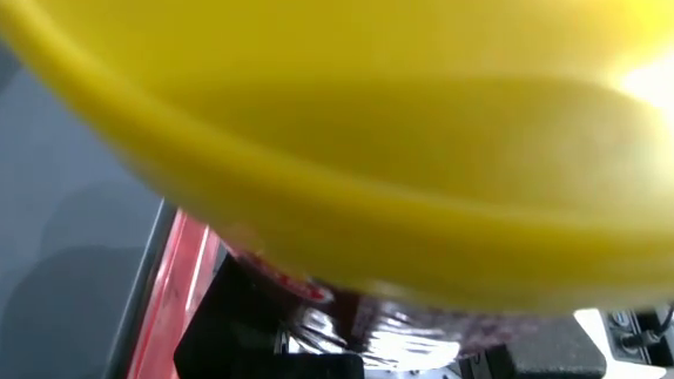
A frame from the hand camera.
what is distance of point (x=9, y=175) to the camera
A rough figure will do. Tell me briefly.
Relative to the camera, point (x=9, y=175) sits at a depth of 23 cm.
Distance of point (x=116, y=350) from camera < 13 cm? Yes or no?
no
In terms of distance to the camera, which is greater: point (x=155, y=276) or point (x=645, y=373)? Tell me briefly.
When point (x=155, y=276) and point (x=645, y=373) are compared by camera distance, the farther is point (x=645, y=373).
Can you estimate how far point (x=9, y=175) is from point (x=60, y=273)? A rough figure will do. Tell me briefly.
A straight line from point (x=60, y=273) to point (x=9, y=175) would be 7 cm long.
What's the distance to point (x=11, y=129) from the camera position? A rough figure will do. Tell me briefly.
Point (x=11, y=129) appears at a camera distance of 24 cm.
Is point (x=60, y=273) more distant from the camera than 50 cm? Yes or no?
no
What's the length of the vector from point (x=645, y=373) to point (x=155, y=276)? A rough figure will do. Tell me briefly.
Measured point to point, point (x=645, y=373) and point (x=155, y=276) are 54 cm apart.
